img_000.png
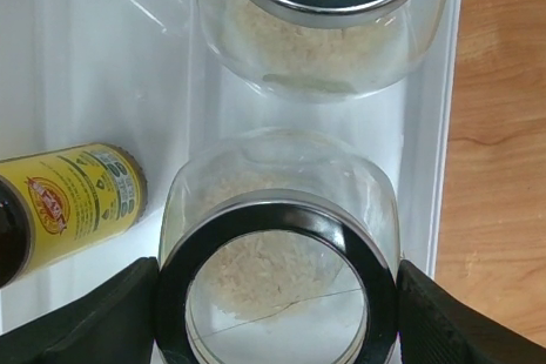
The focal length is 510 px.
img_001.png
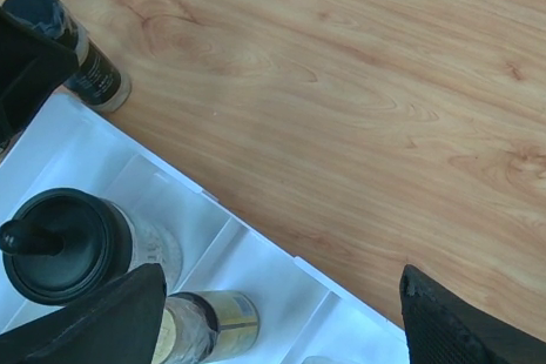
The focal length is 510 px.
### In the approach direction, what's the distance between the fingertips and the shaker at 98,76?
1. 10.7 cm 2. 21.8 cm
2

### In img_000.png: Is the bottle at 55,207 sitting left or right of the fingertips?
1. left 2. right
1

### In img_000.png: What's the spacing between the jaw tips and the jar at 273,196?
2.9 cm

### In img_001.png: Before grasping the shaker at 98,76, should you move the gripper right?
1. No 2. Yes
1

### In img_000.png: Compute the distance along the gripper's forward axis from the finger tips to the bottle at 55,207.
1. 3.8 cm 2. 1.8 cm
2

